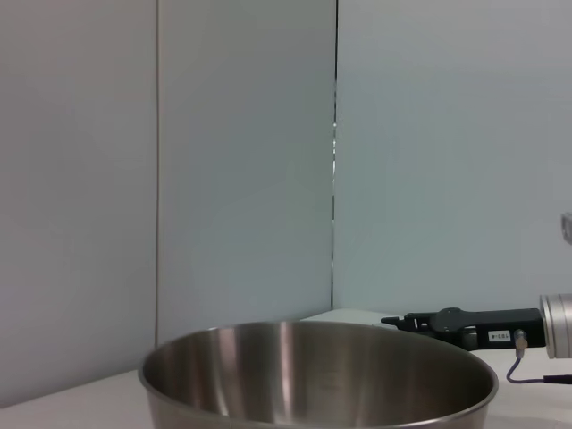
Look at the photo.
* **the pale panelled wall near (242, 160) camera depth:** 75cm
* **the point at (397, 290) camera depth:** 89cm
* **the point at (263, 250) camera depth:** 79cm
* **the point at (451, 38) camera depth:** 83cm
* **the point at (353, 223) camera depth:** 93cm
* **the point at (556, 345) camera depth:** 43cm
